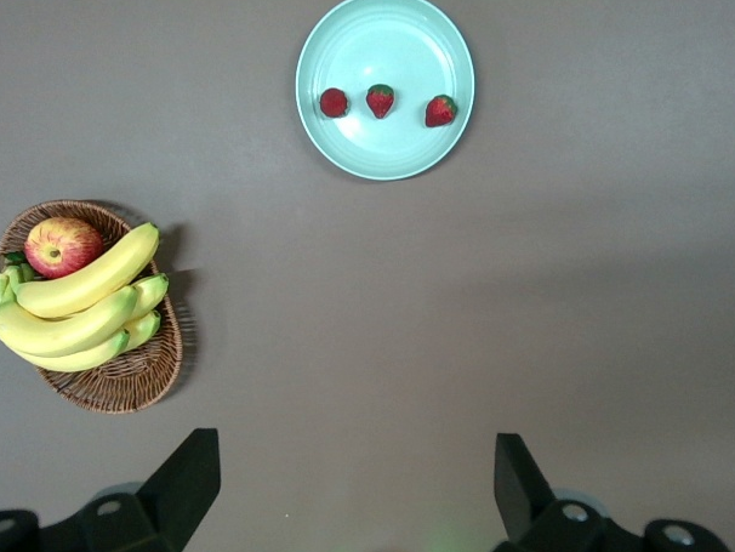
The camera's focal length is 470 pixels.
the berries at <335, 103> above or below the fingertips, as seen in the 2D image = above
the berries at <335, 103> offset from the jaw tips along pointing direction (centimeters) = 37.7
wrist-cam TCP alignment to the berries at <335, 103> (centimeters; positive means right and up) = -4.8, 22.9
